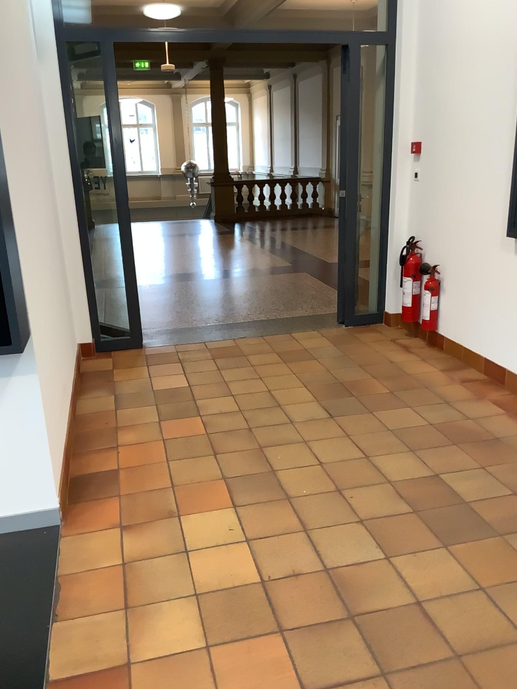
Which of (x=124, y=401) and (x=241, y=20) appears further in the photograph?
(x=241, y=20)

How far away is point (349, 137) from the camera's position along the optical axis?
4.79 meters

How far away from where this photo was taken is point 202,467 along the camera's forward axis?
2988 millimetres

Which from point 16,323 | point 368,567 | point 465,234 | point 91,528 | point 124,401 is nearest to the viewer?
point 16,323

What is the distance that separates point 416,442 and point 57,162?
3033mm

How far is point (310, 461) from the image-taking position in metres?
3.03

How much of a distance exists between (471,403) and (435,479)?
970mm

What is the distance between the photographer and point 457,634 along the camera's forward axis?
6.42 feet

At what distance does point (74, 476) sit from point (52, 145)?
2.38m

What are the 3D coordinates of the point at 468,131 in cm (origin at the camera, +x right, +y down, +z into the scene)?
(142, -144, 397)

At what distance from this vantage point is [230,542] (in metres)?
2.42

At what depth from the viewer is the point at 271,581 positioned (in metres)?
2.20

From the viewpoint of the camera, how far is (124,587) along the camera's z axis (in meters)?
2.19

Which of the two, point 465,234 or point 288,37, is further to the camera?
point 288,37

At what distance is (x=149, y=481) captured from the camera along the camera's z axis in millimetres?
2872

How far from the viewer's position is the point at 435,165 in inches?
176

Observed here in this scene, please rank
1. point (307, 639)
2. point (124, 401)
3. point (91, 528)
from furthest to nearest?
point (124, 401) > point (91, 528) > point (307, 639)

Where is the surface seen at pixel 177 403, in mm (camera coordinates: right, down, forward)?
(-514, 376, 3743)

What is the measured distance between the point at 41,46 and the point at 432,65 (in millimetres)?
2776

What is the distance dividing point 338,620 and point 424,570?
1.41ft

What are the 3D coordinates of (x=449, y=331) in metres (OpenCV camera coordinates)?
(1.45, -0.10, 4.49)

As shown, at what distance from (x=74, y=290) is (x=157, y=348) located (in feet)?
2.83

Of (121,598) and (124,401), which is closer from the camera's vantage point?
(121,598)
